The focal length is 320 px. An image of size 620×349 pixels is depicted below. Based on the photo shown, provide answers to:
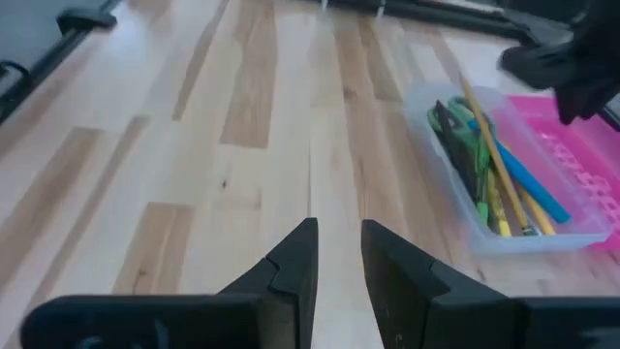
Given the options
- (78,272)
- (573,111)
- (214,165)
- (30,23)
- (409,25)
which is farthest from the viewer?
(409,25)

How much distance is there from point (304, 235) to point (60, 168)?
0.871 ft

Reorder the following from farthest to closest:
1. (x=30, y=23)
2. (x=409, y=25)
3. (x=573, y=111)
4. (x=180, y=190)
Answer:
1. (x=409, y=25)
2. (x=30, y=23)
3. (x=573, y=111)
4. (x=180, y=190)

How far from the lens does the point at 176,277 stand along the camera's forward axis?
21.9cm

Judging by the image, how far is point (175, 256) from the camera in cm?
22.9

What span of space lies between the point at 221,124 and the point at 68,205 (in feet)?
0.487

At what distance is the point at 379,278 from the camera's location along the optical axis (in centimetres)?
8.6

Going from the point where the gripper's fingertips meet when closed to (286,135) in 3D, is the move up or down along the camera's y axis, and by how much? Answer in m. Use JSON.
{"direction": "up", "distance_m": 0.063}

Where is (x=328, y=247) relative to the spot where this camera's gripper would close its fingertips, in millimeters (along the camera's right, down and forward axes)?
(4, 39, 148)

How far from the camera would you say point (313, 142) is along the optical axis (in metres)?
0.333

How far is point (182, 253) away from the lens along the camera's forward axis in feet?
0.757

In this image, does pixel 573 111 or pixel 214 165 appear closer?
pixel 214 165

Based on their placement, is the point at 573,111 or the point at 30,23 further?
the point at 30,23

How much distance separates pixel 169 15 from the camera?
1.481 feet

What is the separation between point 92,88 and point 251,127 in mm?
169

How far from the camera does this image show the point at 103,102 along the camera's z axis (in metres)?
0.314

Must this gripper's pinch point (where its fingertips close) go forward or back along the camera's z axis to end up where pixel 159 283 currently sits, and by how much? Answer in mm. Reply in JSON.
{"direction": "forward", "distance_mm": 105}

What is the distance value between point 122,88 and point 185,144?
0.108 m

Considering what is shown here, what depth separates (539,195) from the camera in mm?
310

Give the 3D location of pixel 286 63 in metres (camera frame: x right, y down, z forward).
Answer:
(-0.033, -0.154, 0.425)

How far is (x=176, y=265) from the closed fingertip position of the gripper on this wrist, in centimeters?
16.3

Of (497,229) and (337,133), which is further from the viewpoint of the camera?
(337,133)

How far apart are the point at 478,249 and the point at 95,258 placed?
299 mm

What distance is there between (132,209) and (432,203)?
267 mm

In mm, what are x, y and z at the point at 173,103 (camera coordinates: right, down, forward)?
(-145, -79, 333)

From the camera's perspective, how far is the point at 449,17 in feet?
2.029

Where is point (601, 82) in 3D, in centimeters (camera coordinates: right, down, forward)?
(26.5, -8.6, 28.6)
